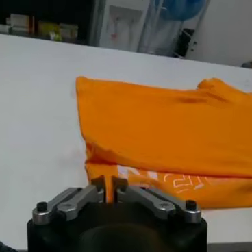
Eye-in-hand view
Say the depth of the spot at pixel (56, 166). 29 cm
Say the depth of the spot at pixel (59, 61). 55 cm
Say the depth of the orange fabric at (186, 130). 43 cm
